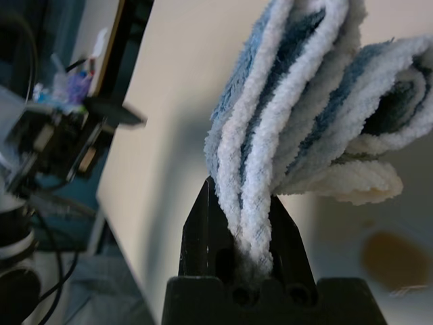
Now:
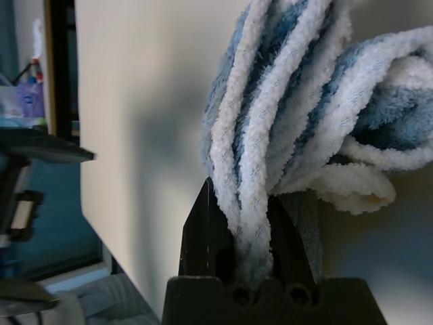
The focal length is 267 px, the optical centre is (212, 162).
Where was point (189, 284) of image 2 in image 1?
on the gripper
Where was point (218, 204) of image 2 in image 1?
on the gripper
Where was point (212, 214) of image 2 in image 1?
on the gripper
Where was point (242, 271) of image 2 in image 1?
on the gripper
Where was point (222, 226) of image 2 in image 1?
on the gripper
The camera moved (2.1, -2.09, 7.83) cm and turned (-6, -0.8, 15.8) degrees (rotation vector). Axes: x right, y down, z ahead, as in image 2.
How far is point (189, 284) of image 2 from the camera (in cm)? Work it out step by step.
In image 1: it moves with the camera, so can't triangulate
Estimated depth ≈ 6.2 cm
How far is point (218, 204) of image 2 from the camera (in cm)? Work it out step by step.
In image 1: it moves with the camera, so can't triangulate
Estimated depth ≈ 9.1 cm
